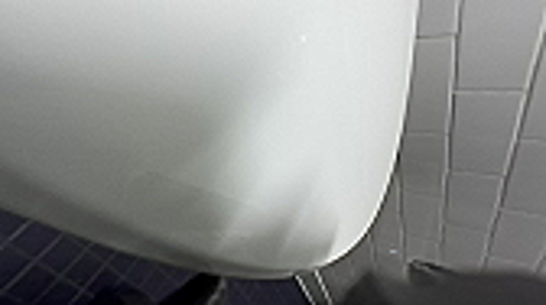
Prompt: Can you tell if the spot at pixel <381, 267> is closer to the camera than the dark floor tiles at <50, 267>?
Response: no

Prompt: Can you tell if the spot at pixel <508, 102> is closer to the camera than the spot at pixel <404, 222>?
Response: yes

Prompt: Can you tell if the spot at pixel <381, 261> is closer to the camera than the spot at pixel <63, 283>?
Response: no

